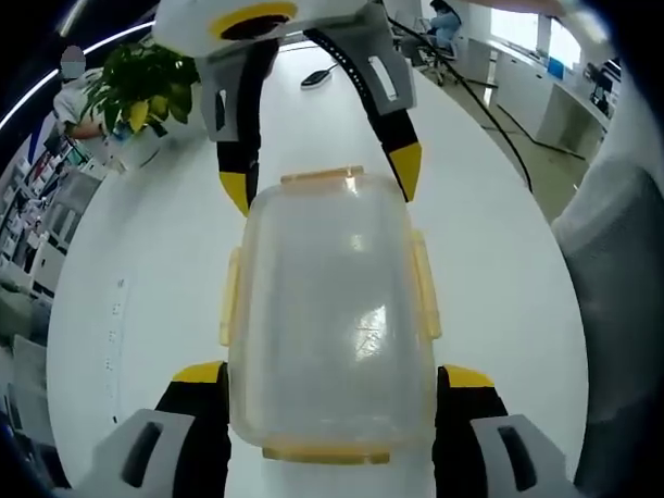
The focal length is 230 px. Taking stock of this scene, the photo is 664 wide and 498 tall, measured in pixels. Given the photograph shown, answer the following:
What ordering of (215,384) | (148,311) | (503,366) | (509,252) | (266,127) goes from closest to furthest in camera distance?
(215,384)
(503,366)
(509,252)
(148,311)
(266,127)

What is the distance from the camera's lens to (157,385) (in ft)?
0.53

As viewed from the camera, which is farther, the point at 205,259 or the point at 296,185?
the point at 205,259

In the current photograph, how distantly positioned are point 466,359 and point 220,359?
0.21 meters

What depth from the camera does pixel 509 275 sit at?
17.2cm

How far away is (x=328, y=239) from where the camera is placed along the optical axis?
17.4cm

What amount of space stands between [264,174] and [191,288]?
171 mm

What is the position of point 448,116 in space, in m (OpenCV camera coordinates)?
(0.201, -0.234, 0.316)

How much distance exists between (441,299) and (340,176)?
12.8cm

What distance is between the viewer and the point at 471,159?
0.838ft

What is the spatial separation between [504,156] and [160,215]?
0.55 m

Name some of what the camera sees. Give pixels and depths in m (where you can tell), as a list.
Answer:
- seated person [441,24]
- clear plastic food container [333,318]
- white table [153,285]: 0.229 m
- potted green plant [143,78]

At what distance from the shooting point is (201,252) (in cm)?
23.8

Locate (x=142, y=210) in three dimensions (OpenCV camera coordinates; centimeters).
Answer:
(-35.8, -7.9, 32.3)

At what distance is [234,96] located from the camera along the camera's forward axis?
0.10m

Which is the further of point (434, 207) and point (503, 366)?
point (434, 207)

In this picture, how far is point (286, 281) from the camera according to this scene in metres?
0.17

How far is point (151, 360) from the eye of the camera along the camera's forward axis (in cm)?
17.8
